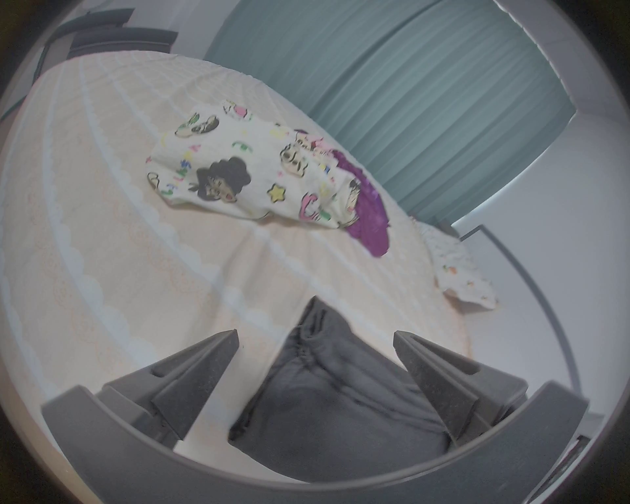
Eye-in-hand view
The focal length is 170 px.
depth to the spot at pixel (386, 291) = 12.0 inches.
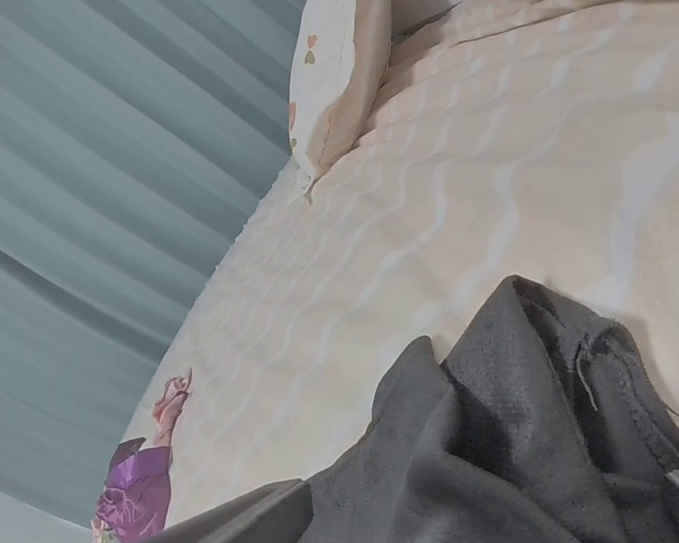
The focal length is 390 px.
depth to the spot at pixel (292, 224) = 23.4 inches.
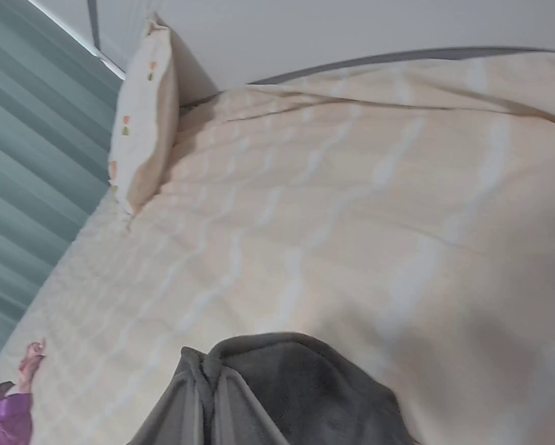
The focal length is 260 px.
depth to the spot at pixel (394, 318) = 5.2 inches.
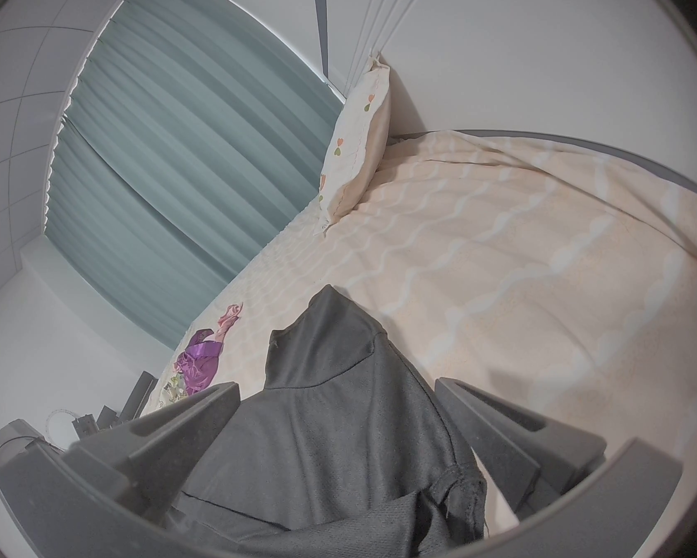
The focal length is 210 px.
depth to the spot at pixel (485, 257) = 7.1 inches.
